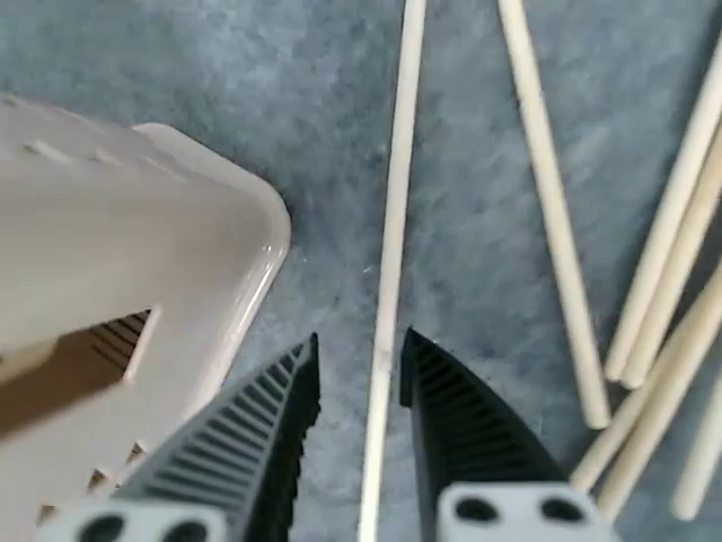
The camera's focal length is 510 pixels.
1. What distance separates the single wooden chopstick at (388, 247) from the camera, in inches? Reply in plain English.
The single wooden chopstick at (388, 247) appears at a camera distance of 6.3 in.
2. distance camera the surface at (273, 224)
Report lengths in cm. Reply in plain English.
In camera coordinates, the surface at (273, 224) has a depth of 16.5 cm.
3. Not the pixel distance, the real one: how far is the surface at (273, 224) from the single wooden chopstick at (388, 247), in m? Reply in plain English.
The direct distance between the surface at (273, 224) and the single wooden chopstick at (388, 247) works out to 0.038 m.
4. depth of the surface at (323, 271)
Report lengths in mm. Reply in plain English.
The range from the camera to the surface at (323, 271) is 169 mm.
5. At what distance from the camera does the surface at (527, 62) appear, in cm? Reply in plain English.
The z-distance from the camera to the surface at (527, 62) is 14.0 cm.
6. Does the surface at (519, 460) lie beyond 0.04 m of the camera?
Yes.
